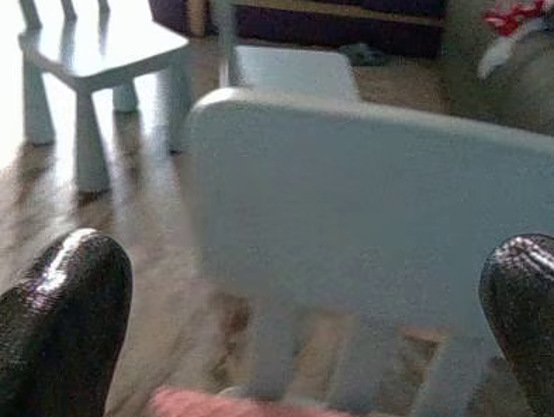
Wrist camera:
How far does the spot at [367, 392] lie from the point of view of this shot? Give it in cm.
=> 53.6
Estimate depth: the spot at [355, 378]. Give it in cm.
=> 53.2
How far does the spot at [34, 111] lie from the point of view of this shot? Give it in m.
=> 1.286
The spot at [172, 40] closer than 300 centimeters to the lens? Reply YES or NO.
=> YES.
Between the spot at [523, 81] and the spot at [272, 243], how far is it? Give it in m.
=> 0.798
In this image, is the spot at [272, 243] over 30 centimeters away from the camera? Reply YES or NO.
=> YES.
